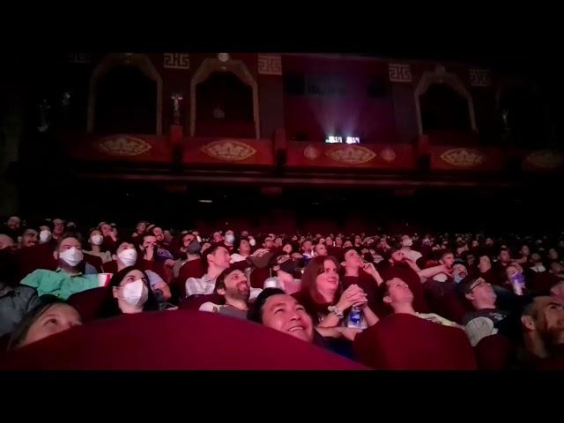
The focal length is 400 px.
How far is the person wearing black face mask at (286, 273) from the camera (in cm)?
266.8
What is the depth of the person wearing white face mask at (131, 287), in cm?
183.8
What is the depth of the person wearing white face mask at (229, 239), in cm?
468.0
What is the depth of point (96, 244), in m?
3.277
